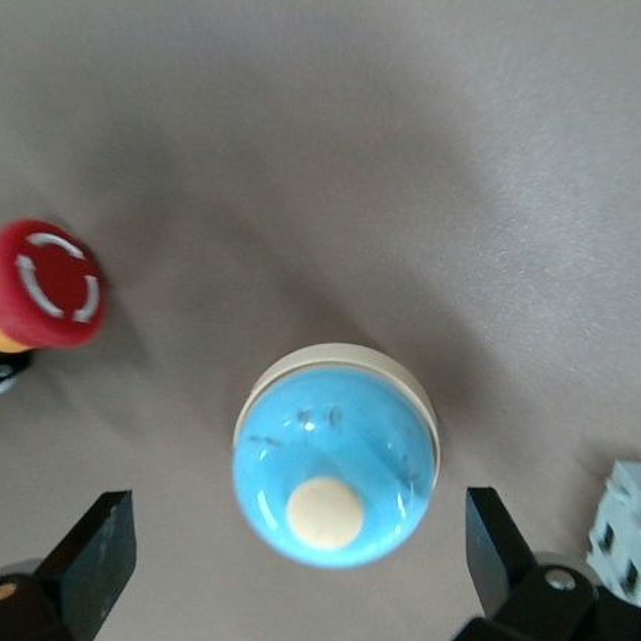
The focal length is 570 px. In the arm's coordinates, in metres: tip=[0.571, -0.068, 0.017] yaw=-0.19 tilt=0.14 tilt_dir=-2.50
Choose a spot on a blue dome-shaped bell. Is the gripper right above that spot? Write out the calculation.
Blue dome-shaped bell: at (334, 450)
Spot straight below the gripper: (299, 498)
Offset right in the image ≈ 0.012 m
Offset up in the image ≈ 0.024 m
Image right, in the arm's axes = (cos(yaw), sin(yaw)) = (cos(-0.19), sin(-0.19)) = (0.982, -0.189)
Image up, in the arm's axes = (-sin(yaw), cos(yaw)) = (0.189, 0.982)
Move = offset right × image right + offset up × image up = 0.012 × (0.982, -0.189) + 0.024 × (0.189, 0.982) = (0.016, 0.021) m
Goal = tip + move = (0.571, -0.068) + (0.016, 0.021) = (0.587, -0.047) m
Length of the move = √(0.016² + 0.021²) = 0.026 m
Lined up (within 0.02 m)? 0.026 ≥ 0.02, so no
